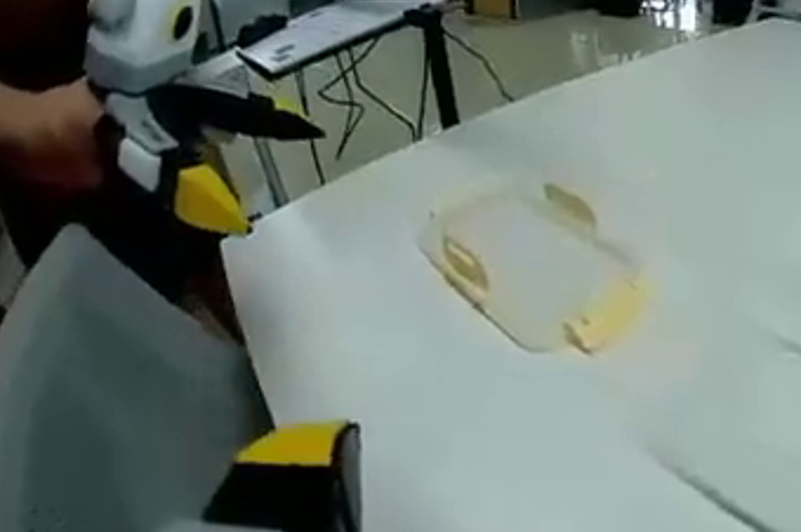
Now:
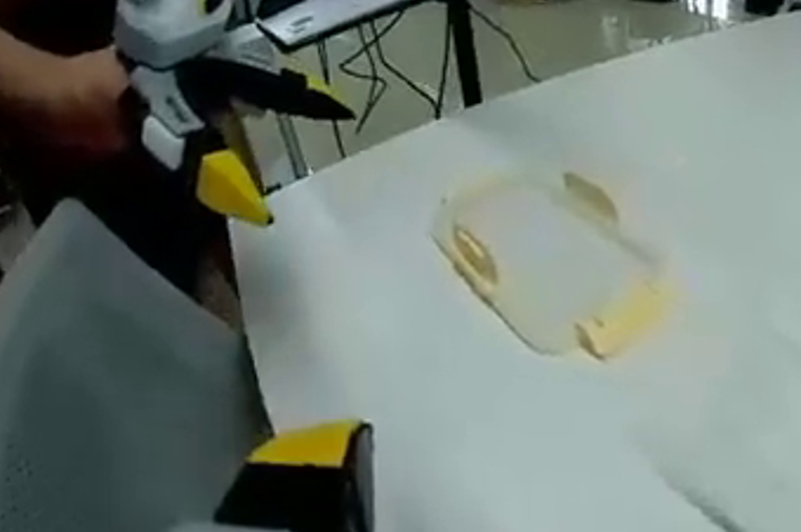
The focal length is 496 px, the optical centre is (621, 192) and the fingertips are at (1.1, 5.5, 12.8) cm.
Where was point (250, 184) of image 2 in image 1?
[228, 194]
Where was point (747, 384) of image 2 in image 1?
[730, 371]
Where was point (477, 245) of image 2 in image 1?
[466, 255]
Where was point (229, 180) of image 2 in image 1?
[207, 191]
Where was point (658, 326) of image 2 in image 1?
[641, 321]
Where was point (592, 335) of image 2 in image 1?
[579, 332]
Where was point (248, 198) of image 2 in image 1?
[227, 208]
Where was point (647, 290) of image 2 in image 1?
[629, 289]
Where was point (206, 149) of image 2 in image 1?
[182, 165]
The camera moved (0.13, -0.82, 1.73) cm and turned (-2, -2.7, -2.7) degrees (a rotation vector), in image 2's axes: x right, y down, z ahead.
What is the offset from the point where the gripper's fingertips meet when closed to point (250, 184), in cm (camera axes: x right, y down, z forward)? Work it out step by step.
In image 1: (228, 194)
Lens distortion: too large to triangulate
Estimated depth ≈ 21.2 cm
Right of the camera ≈ -19.9 cm
Down from the camera ≈ -0.4 cm
Offset = (right, down, depth) - fingertips = (-19.9, -0.4, 21.2) - (1.1, 5.5, 12.8) = (-21.0, -5.9, 8.4) cm
Would closing now pinch that exact spot? no
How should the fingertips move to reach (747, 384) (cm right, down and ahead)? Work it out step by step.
In image 1: (730, 371)
Lens distortion: too large to triangulate
Estimated depth ≈ 24.8 cm
Right of the camera ≈ 6.8 cm
Down from the camera ≈ 10.4 cm
Offset = (right, down, depth) - fingertips = (6.8, 10.4, 24.8) - (1.1, 5.5, 12.8) = (5.7, 4.9, 12.0) cm
Would closing now pinch that exact spot? no
